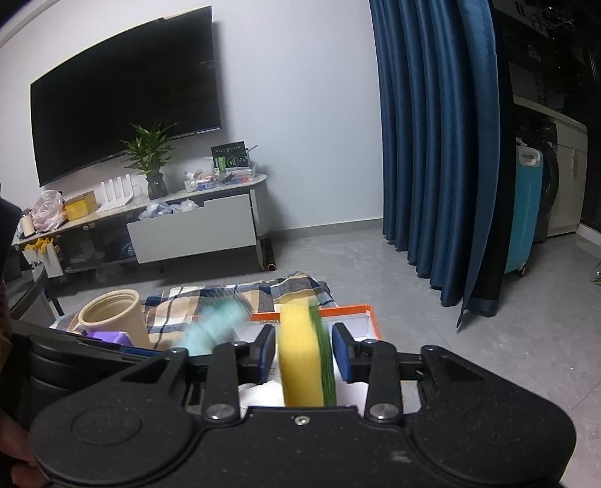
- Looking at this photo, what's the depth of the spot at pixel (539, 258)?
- 48.3 inches
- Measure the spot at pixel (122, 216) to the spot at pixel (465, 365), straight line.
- 62.1 inches
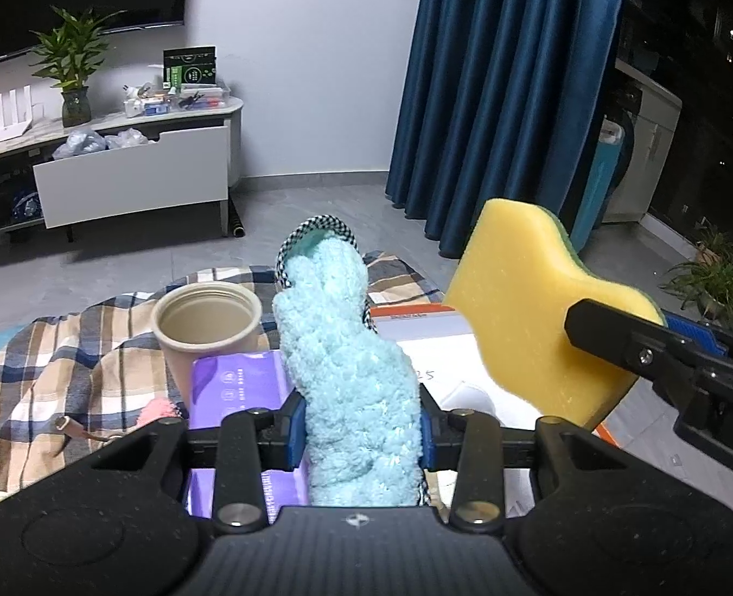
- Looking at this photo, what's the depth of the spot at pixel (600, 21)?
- 26.1 inches
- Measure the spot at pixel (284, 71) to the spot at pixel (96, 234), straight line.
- 38.6 inches
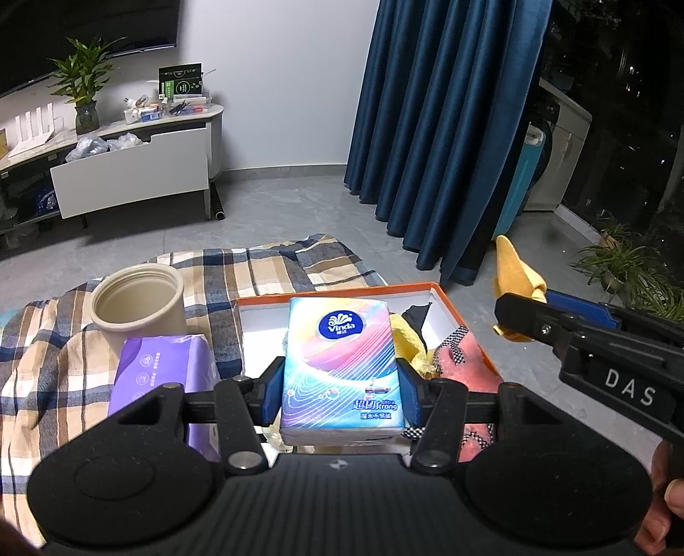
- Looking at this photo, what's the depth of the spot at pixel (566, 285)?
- 52.2 inches
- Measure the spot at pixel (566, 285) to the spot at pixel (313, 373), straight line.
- 65.8 inches
